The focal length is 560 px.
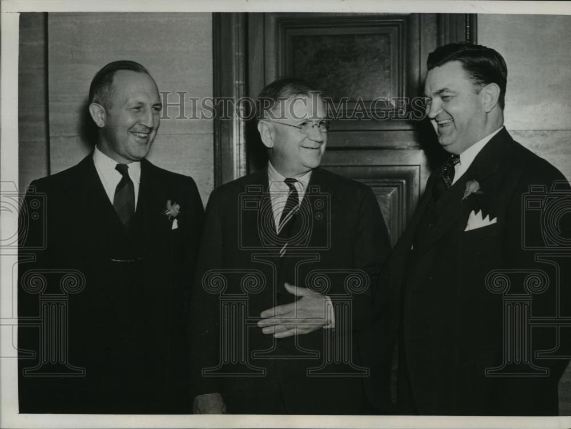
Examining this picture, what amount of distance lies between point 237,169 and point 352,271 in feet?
1.97

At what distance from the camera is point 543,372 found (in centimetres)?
202

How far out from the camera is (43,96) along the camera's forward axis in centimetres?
225

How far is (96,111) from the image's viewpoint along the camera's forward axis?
2.18 metres

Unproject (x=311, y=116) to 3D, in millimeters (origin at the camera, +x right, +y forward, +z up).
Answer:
(94, 2043, 354)

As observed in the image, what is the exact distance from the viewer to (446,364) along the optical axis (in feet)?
6.53

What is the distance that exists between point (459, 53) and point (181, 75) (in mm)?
1059

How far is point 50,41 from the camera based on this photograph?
7.38ft

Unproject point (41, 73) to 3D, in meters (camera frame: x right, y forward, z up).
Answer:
(-0.97, 2.25, 0.56)

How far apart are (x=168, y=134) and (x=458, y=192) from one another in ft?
3.68

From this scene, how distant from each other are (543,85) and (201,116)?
1.32m

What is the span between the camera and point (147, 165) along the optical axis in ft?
7.24

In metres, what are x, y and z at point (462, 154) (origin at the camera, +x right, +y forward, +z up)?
(0.64, 2.03, 0.22)

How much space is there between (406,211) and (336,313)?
49cm

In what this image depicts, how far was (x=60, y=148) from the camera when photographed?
2.24 meters

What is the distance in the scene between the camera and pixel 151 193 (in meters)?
2.19

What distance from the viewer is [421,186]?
7.20 ft

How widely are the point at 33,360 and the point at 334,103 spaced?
154cm
